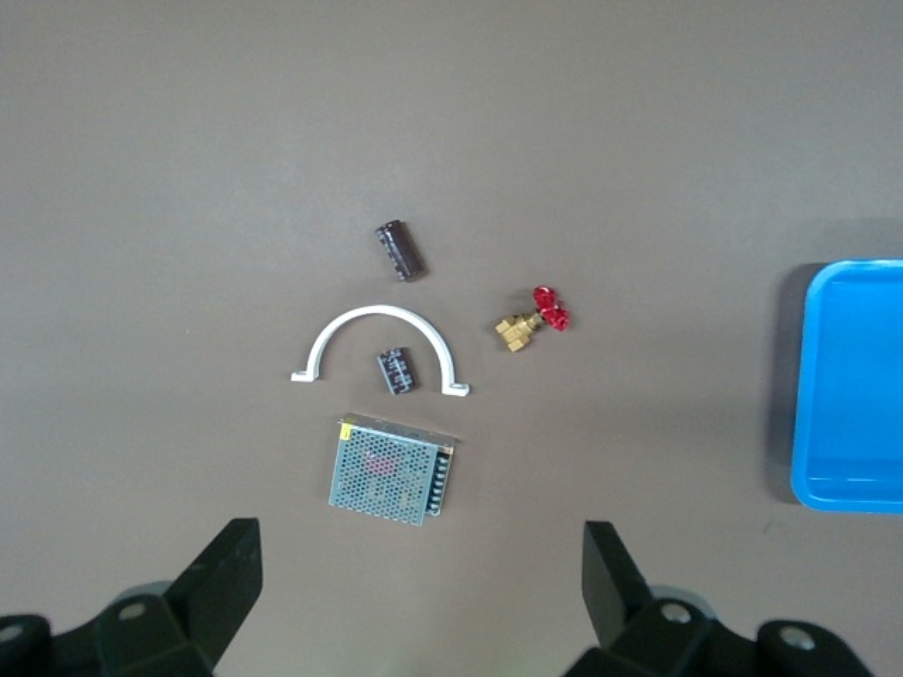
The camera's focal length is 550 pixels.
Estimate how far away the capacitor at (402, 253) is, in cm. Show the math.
Physical span ≈ 6.7 cm
Endpoints: (387, 222), (415, 279)
Apparent span = √((415 − 387)² + (279 − 222)²) = 64 px
Depth = focal length × physical span ÷ apparent span = 550 × 6.7 ÷ 64 = 57.6 cm
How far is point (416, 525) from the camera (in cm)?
65.3
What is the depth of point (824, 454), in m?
0.592
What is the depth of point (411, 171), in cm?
59.3
